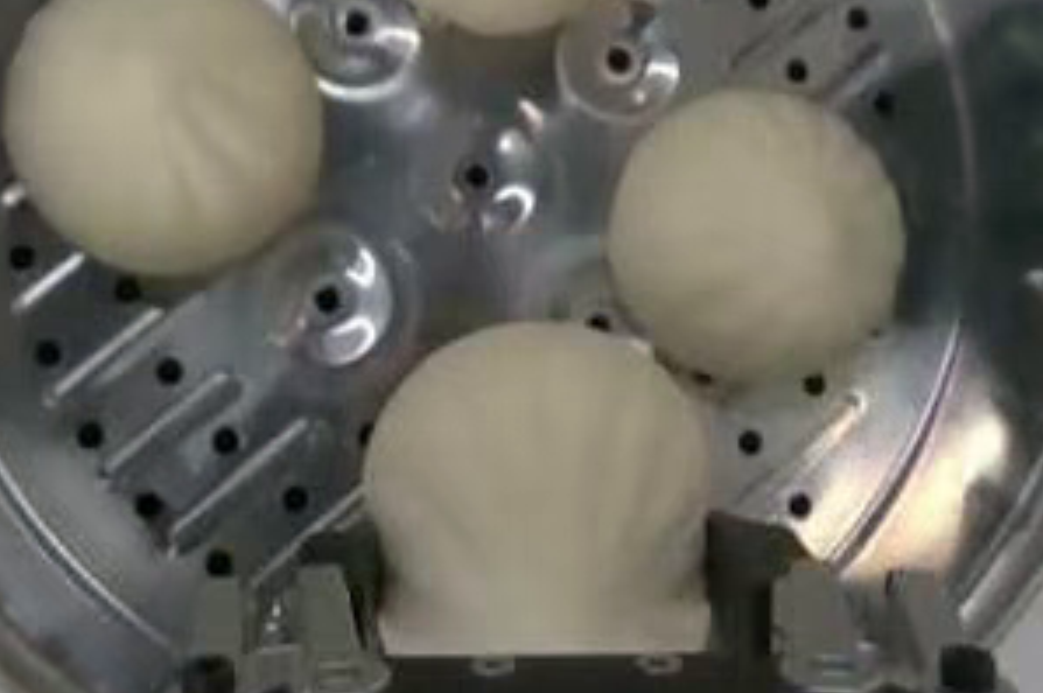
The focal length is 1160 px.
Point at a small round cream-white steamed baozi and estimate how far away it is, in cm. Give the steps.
Pixel: (537, 495)
Edges: (369, 492), (708, 485)
Size in the image = sqrt((708 - 369)^2 + (492 - 485)^2) = 339 px
True size: about 6.9 cm
Depth = focal length * true size / size in the image = 1160 * 6.9 / 339 = 23.6 cm
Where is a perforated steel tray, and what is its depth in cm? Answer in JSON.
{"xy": [243, 337], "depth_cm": 29.8}
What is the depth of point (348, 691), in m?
0.147
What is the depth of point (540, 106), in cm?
30.9
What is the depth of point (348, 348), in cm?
30.0
